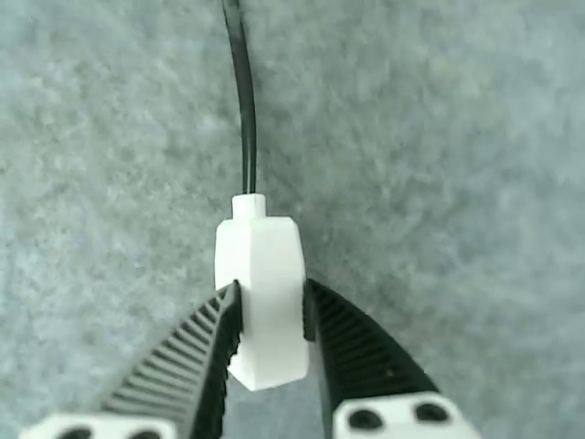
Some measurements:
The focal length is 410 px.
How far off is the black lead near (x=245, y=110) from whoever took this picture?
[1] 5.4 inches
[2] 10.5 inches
1
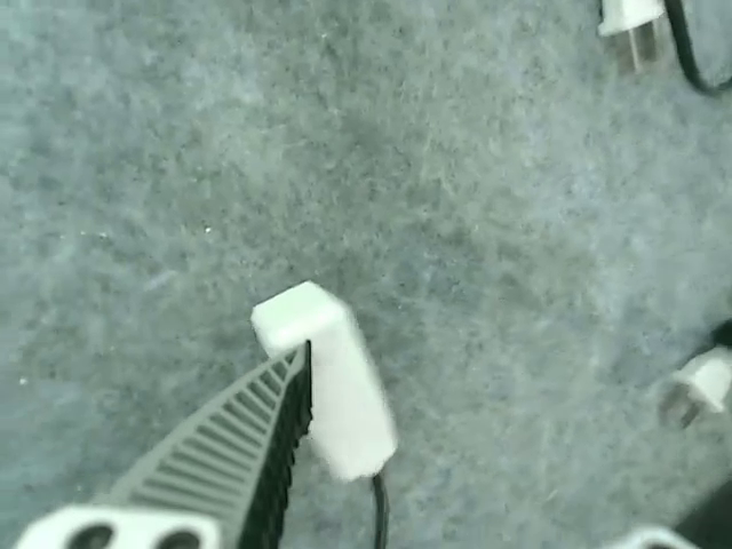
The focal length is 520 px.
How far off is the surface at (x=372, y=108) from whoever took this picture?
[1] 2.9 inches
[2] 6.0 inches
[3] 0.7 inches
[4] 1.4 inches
2
